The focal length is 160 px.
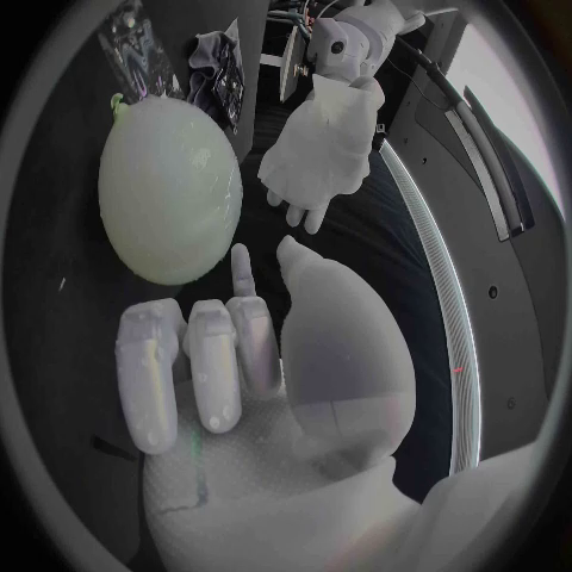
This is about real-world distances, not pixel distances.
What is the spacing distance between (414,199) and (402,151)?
69.7 centimetres

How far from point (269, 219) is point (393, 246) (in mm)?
1011

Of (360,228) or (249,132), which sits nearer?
(249,132)

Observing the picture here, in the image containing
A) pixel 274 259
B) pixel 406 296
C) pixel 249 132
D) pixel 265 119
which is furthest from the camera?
pixel 265 119

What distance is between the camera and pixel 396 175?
1.661m

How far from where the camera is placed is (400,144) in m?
1.536

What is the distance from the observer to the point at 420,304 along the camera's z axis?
0.956 metres

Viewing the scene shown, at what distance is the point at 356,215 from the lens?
1.089 metres

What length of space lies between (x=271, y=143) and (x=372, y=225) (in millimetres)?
994

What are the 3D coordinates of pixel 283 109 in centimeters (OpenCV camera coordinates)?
(1.9, -187.7, 163.1)

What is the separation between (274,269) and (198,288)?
13.41 inches

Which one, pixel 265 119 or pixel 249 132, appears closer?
pixel 249 132

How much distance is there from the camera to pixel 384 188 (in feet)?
4.759

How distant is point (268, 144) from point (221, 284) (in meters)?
1.068

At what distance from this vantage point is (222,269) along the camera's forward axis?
671mm

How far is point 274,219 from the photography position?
2.724ft

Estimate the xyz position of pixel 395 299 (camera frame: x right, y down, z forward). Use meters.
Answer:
(0.744, 0.074, 0.894)

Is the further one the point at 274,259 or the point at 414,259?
the point at 414,259

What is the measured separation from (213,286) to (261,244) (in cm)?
27.4

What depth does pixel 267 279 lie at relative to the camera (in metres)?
0.700

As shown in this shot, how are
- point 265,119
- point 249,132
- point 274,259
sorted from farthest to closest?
point 265,119 → point 274,259 → point 249,132

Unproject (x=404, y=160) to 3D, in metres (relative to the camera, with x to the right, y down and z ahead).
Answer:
(1.630, -1.331, 1.499)

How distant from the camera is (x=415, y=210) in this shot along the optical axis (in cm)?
135.8
